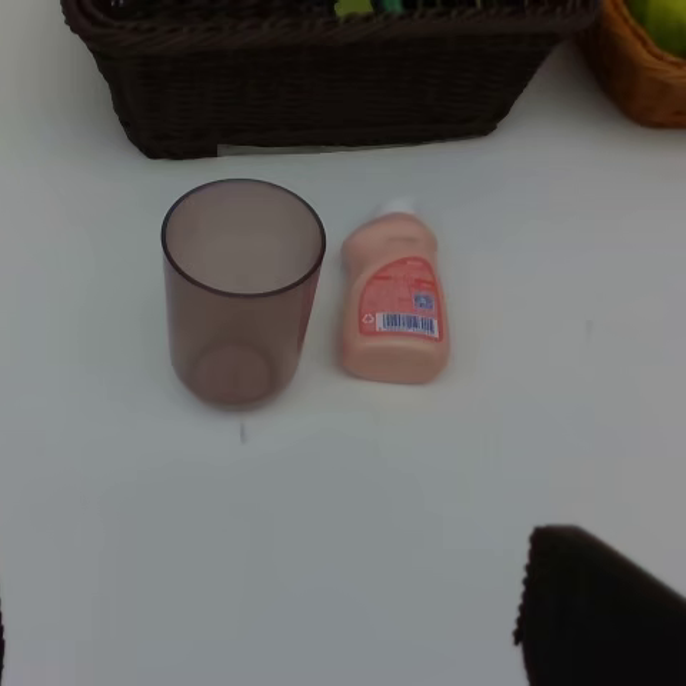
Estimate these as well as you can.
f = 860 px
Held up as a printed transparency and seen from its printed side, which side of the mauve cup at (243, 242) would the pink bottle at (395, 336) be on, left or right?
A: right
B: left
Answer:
A: right
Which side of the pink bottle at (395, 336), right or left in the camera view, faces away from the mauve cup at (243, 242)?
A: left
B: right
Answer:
B: right
